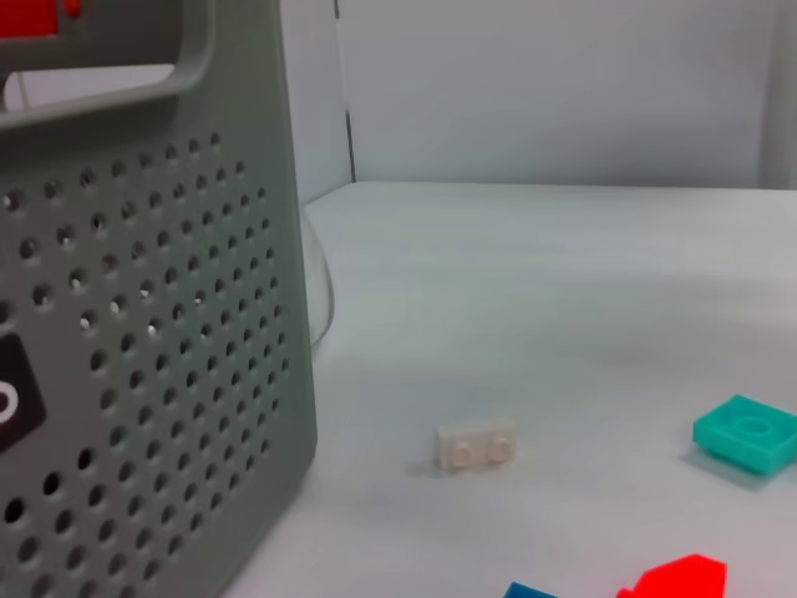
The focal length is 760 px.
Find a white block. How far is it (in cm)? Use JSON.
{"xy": [477, 446], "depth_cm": 29.9}
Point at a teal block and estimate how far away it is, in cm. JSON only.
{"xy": [745, 432], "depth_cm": 29.2}
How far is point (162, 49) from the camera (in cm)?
29.5
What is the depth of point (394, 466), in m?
0.31
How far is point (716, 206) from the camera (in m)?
0.62
